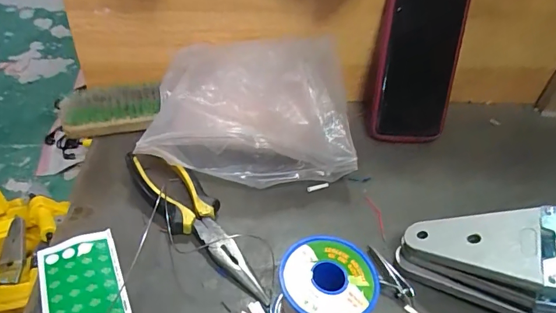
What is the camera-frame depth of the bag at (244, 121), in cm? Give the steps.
Opposite edges: (134, 147), (350, 130)
True size parallel to the image plane ≈ 22.7 cm
Size in the image = √((350 - 134)² + (147 - 130)²) = 217 px
Focal length ≈ 420 px
Distance = focal length × true size / size in the image = 420 × 22.7 / 217 = 43.9 cm
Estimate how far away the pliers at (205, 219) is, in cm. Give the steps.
Opposite edges: (128, 153), (268, 303)
True size parallel to the image plane ≈ 18.1 cm
Size in the image = √((268 - 128)² + (303 - 153)²) = 205 px
Distance = focal length × true size / size in the image = 420 × 18.1 / 205 = 37.1 cm
